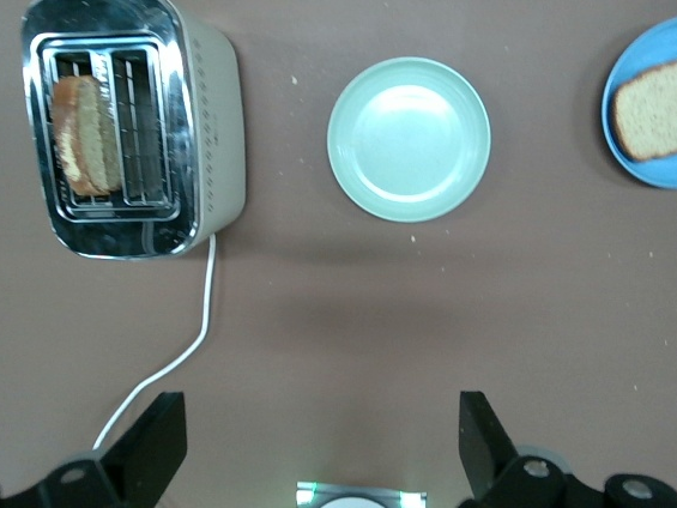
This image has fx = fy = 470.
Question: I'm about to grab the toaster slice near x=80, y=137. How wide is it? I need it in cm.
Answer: My estimate is 5.2 cm.

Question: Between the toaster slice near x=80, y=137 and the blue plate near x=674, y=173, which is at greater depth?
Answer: The blue plate, I'd say.

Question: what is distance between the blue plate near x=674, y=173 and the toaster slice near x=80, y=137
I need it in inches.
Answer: 25.7 in or so.

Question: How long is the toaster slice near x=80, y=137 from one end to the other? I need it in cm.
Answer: around 10.1 cm

